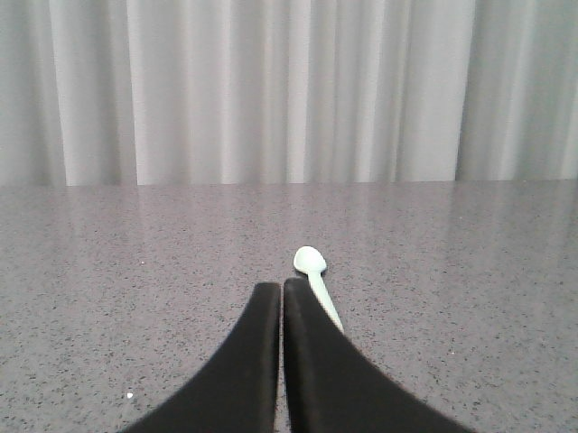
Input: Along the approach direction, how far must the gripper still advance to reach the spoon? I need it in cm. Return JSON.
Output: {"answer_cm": 28.8}
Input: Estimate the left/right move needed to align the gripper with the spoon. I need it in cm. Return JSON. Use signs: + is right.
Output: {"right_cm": 3.3}
